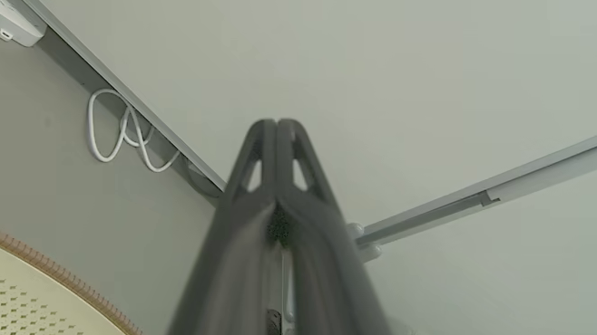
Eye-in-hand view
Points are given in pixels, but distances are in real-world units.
- Distance between the spot at pixel column 115, row 259 and the spot at pixel column 418, row 148 please
Round it.
- 0.54 m.
- In this picture, how far from the camera is the spot at pixel column 115, row 259? Round it.
- 0.69 m.
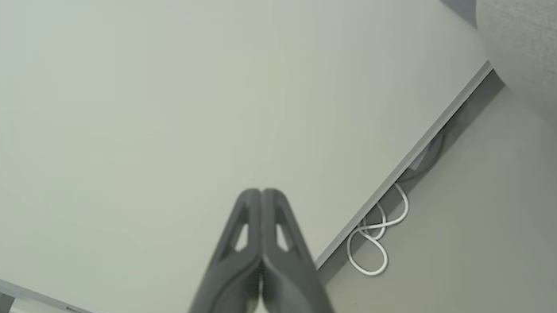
- Distance between the spot at pixel column 538, row 101 and the spot at pixel column 136, row 178 please
Round it.
- 0.64 m.
- In this picture, how far from the camera is the spot at pixel column 134, row 308? Round it.
- 0.88 m.
